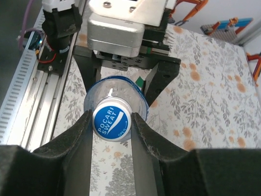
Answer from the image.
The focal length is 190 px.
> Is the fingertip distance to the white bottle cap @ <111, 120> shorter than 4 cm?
Yes.
